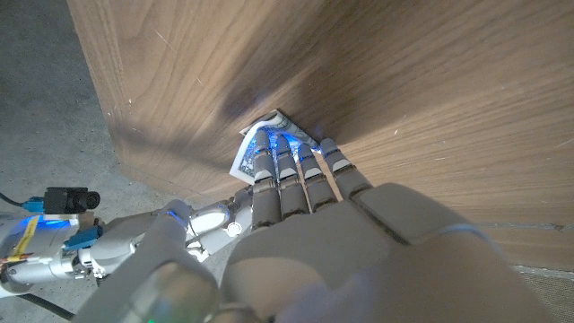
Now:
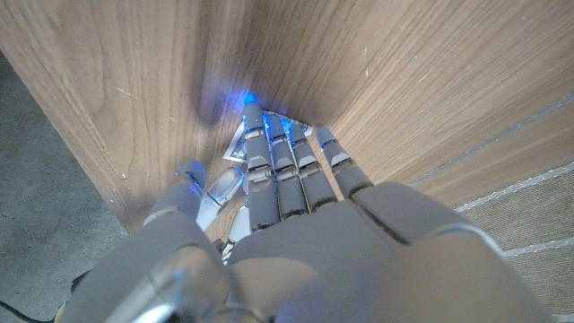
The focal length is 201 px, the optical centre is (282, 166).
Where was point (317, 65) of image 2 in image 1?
[355, 106]
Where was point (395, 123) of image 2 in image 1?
[398, 178]
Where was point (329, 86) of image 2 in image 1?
[357, 126]
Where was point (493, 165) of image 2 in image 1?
hidden
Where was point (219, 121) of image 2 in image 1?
[242, 103]
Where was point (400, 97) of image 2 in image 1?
[413, 162]
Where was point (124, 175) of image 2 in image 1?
[130, 100]
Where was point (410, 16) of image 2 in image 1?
[457, 109]
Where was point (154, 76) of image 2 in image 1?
[199, 41]
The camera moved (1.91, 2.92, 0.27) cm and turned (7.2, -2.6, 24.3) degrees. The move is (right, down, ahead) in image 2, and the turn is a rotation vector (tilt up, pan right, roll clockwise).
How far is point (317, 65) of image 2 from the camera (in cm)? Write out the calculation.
Same point in image 1: (355, 106)
Lens distortion: small, but non-square pixels can throw off triangulation
Estimated depth ≈ 16.8 cm
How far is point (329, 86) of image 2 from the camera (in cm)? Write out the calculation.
Same point in image 1: (357, 126)
Lens distortion: small, but non-square pixels can throw off triangulation
Estimated depth ≈ 18.7 cm
